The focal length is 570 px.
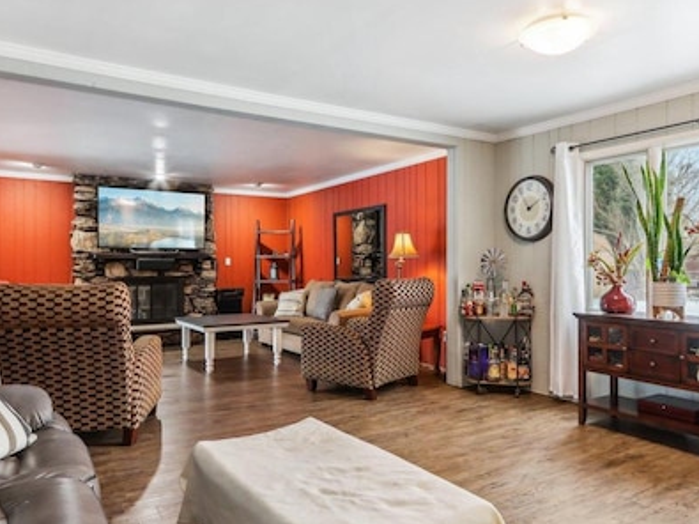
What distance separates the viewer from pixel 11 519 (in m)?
1.66

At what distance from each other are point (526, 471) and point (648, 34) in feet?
8.09

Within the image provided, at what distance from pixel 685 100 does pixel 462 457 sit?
114 inches

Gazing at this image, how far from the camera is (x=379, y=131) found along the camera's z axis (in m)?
4.78

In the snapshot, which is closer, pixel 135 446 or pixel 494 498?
pixel 494 498

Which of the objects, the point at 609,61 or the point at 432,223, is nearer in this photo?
the point at 609,61

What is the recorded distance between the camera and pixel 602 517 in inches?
97.2

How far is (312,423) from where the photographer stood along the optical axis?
2.52 metres

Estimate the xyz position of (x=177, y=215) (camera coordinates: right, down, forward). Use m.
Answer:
(-2.50, -0.69, 8.61)

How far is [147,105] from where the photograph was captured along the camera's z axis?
4.66 m

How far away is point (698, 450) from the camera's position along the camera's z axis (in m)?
3.35

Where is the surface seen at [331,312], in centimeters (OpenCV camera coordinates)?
(-20, 61, 697)

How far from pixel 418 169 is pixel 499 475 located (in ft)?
14.0

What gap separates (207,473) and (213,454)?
8cm

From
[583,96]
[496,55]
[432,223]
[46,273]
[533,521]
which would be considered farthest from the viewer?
[46,273]

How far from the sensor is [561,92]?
13.3 ft

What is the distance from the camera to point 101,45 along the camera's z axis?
131 inches

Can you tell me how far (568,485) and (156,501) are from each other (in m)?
2.03

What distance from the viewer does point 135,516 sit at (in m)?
2.65

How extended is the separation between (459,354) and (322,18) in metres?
3.37

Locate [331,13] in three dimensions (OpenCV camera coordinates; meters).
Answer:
(-0.08, -1.25, 2.86)

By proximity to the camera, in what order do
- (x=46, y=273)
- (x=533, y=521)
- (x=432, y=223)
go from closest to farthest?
(x=533, y=521) → (x=432, y=223) → (x=46, y=273)
